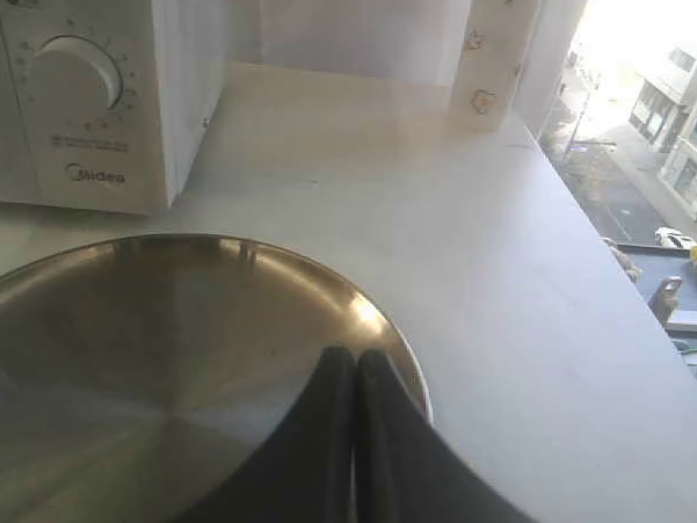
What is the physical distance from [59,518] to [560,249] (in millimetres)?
353

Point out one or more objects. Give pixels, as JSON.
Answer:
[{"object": "bottle", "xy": [666, 297]}]

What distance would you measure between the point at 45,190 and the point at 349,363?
1.191 feet

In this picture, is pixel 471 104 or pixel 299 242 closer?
pixel 299 242

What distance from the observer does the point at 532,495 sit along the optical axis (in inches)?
10.44

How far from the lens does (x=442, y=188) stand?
493mm

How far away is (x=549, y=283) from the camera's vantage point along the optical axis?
1.292ft

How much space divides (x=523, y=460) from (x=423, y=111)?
0.44 meters

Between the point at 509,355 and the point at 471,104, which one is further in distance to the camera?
the point at 471,104

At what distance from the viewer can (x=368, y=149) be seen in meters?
0.55

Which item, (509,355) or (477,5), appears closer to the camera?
(509,355)

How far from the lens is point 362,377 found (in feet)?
0.33

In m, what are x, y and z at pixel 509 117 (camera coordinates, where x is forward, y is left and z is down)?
(0.633, -0.180, -0.161)

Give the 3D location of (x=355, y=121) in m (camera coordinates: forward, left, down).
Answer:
(0.600, -0.007, -0.149)

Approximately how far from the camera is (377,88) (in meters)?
0.68

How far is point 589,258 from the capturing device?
16.62 inches

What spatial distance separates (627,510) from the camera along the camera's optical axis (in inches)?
10.32

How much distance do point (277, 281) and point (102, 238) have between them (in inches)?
5.42
